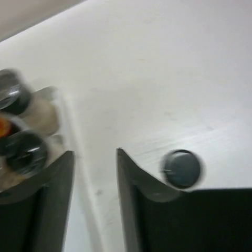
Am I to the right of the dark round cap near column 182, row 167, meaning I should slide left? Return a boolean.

false

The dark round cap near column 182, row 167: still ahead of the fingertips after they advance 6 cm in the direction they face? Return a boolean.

false

